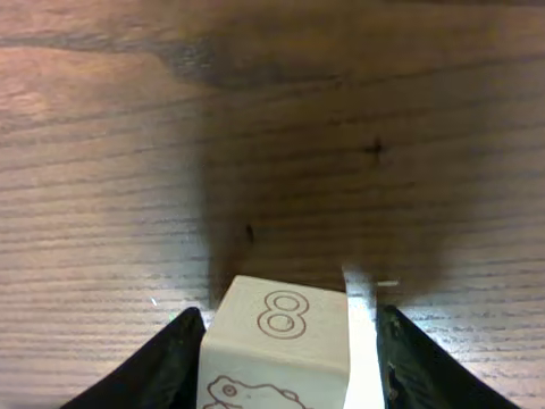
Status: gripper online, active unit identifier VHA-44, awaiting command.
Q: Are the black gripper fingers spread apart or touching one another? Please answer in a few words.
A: Spread apart.
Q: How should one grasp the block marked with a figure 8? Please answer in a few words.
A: Grip it firmly by opposite sides.
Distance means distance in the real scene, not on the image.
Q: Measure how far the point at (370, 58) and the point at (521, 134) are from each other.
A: 1.5 inches.
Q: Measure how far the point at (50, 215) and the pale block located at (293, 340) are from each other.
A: 3.0 inches.
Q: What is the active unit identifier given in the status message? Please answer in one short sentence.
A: The active unit identifier is VHA-44.
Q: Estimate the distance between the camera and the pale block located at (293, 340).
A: 2.8 inches.
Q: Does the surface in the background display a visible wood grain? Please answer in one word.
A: Yes
